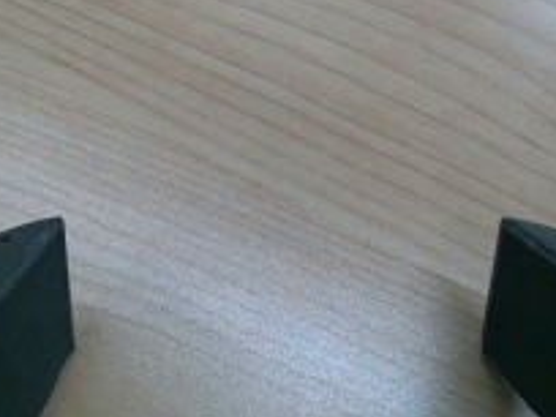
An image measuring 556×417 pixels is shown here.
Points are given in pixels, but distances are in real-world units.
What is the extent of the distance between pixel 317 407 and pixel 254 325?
0.058 ft

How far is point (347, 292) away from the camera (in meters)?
0.111

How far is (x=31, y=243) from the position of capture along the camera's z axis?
7.8 cm

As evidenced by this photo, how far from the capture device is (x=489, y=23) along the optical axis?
14.9 cm

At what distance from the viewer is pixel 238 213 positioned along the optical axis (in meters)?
0.117

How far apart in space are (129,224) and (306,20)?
0.068 meters

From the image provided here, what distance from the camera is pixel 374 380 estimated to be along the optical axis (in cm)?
10.3

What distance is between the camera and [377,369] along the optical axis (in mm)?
104

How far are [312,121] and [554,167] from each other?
51mm

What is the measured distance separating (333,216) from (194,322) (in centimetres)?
3.5

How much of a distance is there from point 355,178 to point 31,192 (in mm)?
66

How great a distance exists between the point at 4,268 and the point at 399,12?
0.376 feet

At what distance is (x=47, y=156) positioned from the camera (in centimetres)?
12.0

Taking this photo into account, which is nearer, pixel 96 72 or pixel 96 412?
pixel 96 412

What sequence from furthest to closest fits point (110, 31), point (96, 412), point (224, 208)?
point (110, 31) → point (224, 208) → point (96, 412)

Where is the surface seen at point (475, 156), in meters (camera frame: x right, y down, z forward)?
(0.041, -0.011, 0.128)

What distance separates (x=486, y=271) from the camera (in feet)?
0.378

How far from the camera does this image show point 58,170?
0.119 meters

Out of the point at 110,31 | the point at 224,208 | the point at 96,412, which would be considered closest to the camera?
the point at 96,412

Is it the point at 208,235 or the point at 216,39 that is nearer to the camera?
the point at 208,235

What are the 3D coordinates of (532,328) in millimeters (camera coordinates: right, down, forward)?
(34, 16, 82)

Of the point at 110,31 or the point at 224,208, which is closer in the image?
the point at 224,208

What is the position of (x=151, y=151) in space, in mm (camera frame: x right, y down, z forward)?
(-27, -12, 123)
